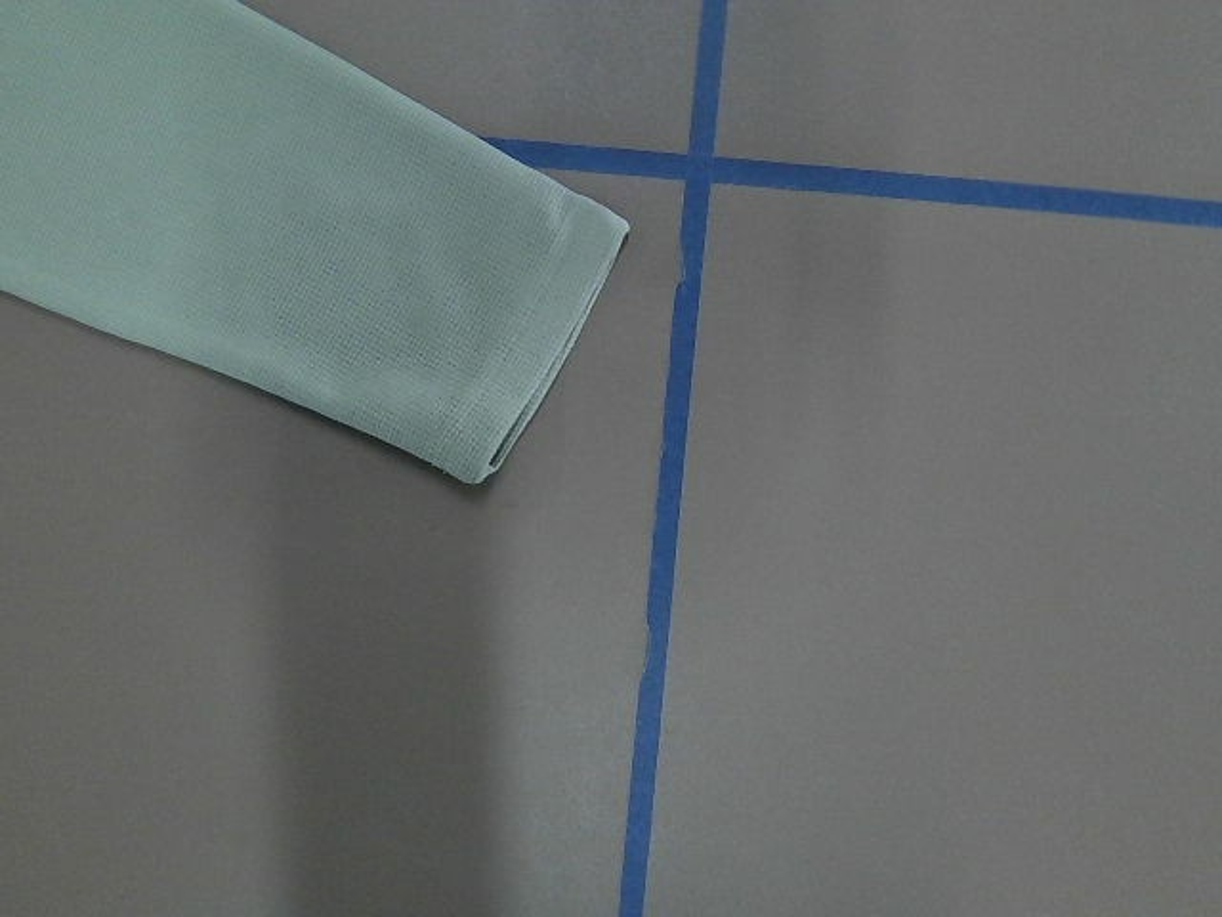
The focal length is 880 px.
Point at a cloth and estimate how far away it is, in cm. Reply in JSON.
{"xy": [222, 199], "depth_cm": 34.8}
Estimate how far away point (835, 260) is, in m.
0.351
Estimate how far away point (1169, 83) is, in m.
0.349
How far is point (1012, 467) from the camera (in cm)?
35.5
